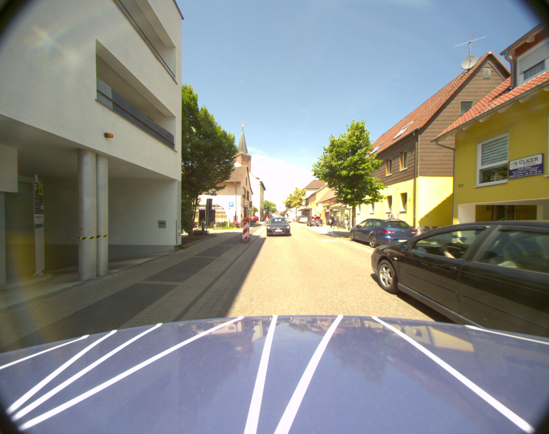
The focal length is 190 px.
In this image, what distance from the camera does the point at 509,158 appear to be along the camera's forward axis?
290 inches

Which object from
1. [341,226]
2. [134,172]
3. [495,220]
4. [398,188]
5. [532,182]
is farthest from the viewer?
[341,226]

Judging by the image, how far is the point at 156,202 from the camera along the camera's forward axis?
7.95 m

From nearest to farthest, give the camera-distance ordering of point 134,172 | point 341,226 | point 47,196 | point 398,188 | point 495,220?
point 134,172 → point 47,196 → point 495,220 → point 398,188 → point 341,226

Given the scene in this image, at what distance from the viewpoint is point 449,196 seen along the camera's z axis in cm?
1210

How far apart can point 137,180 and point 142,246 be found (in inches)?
105

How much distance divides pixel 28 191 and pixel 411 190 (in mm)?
17050

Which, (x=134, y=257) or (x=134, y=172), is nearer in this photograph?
(x=134, y=172)

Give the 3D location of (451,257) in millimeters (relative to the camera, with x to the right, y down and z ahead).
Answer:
(2253, 486, 2463)

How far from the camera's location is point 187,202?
9.18m

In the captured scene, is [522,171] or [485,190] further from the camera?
[485,190]

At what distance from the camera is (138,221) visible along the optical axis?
795 centimetres

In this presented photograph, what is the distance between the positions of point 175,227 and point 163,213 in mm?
760

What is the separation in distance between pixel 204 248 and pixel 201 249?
1.53 ft

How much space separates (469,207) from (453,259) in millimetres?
9316

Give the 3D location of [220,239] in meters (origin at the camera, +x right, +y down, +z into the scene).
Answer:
(-3.67, 1.33, 12.82)

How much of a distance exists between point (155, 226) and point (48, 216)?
4451 mm

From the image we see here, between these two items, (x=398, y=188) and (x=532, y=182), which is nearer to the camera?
(x=532, y=182)

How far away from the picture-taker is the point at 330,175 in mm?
13191

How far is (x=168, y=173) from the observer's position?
7.33m

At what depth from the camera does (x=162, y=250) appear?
7931 mm

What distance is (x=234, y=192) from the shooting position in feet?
74.6

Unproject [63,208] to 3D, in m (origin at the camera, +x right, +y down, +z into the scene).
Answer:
(-8.76, -0.43, 7.97)
